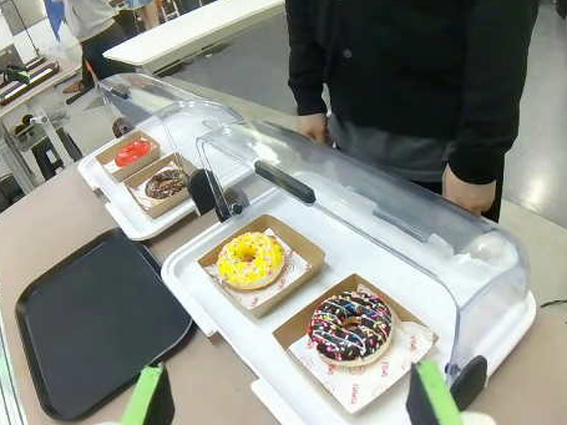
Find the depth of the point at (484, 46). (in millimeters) approximately 505 millimeters
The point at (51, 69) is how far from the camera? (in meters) approximately 1.930 meters
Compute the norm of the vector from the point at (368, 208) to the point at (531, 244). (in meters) approximately 1.435 meters
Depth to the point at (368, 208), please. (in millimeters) approximately 412 millimeters
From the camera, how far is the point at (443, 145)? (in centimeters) approximately 71.5 centimeters
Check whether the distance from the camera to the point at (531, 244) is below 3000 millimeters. yes
